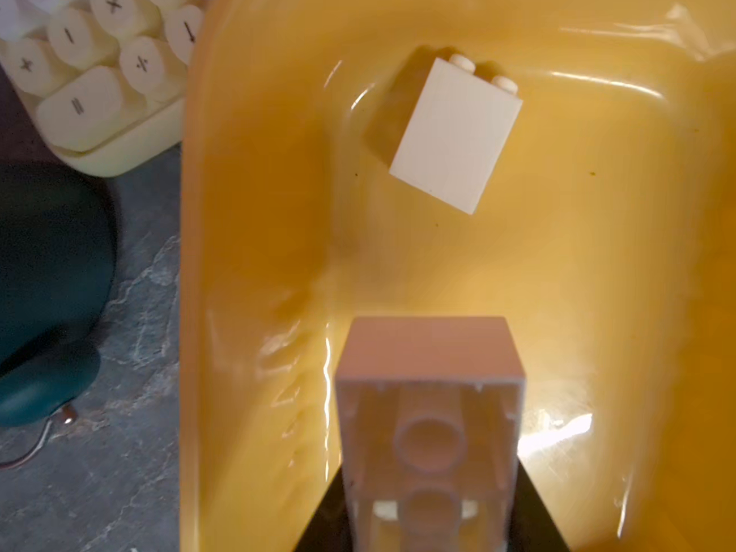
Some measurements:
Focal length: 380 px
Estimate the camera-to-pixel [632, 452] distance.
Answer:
138 mm
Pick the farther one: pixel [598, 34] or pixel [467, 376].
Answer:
pixel [598, 34]
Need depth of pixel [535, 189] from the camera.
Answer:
128 mm
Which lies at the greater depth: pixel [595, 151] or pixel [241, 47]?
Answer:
pixel [595, 151]
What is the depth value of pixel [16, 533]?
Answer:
226 mm
